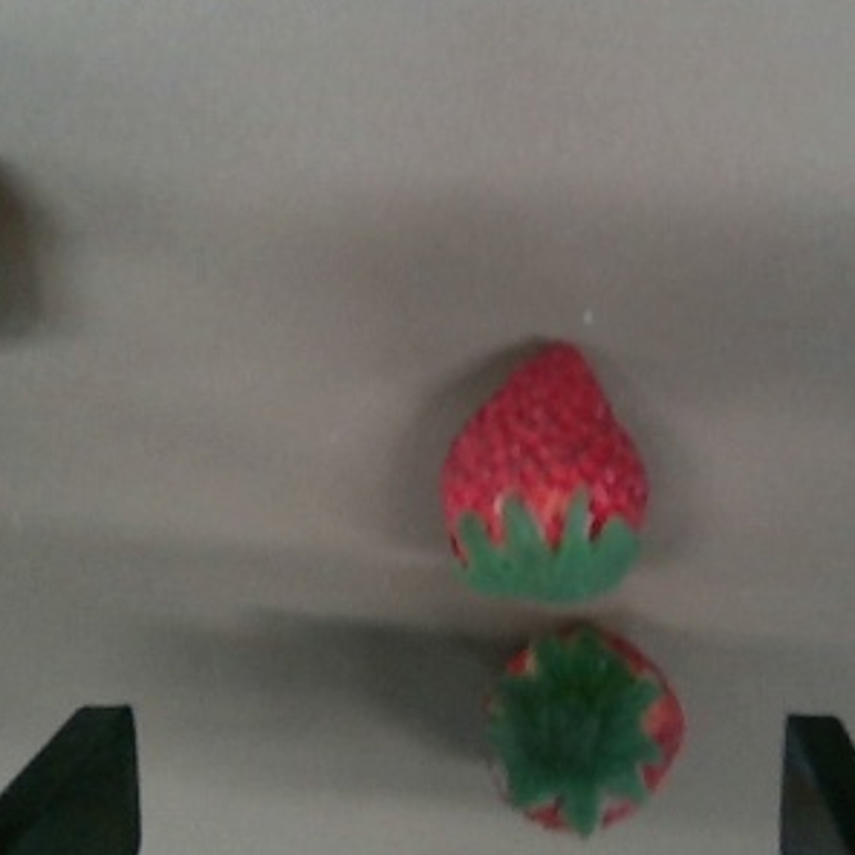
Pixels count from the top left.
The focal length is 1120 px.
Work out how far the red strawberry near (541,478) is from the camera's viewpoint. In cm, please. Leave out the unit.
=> 16.4
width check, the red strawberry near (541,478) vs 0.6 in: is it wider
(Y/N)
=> Y
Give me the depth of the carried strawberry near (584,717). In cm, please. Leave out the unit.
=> 17.4
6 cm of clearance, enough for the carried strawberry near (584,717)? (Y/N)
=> Y
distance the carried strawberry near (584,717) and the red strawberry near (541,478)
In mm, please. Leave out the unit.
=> 41
